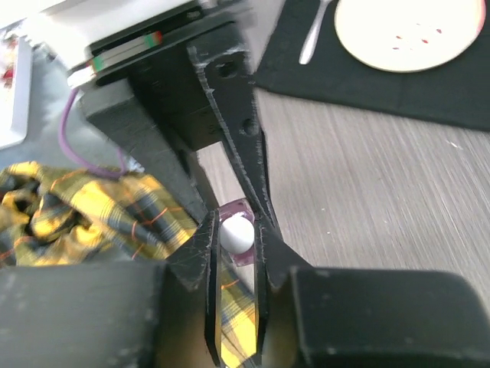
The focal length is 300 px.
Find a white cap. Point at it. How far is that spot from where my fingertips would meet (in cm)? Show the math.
Where the fingertips would meet: pixel (240, 220), depth ≈ 14.9 cm
White cap: pixel (237, 231), depth ≈ 12.2 cm
Forward = object depth − fingertip depth = 12.2 − 14.9 = -2.7 cm
Right of the fingertips ≈ -0.1 cm
Down from the fingertips ≈ 0.2 cm
Total distance = √(forward² + right² + down²) = √((-2.7)² + (-0.1)² + 0.2²) = 2.7 cm
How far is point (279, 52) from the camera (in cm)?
51.2
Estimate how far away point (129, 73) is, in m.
0.118
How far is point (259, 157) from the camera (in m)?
0.151
